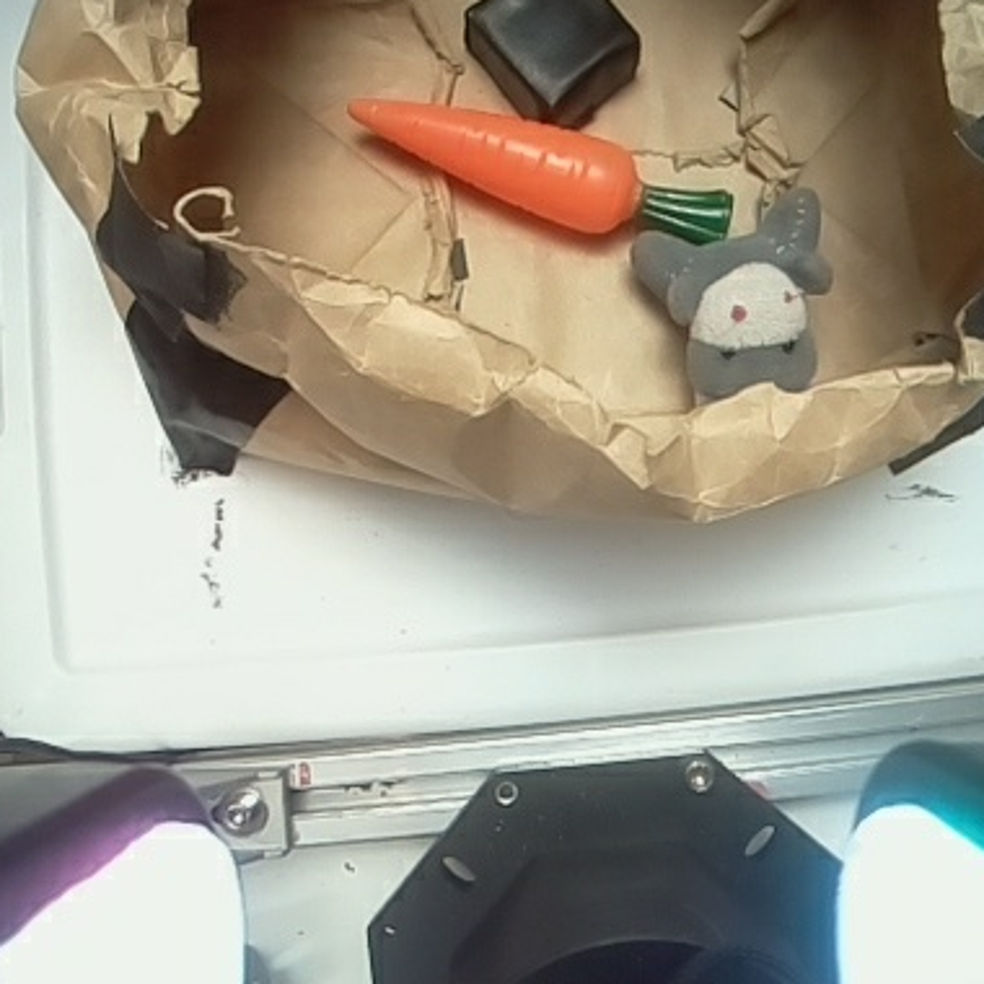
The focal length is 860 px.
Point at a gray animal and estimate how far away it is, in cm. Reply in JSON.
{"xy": [754, 291], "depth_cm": 23.8}
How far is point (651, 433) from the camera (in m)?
0.171
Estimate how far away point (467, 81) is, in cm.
28.5
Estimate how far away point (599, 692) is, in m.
0.284
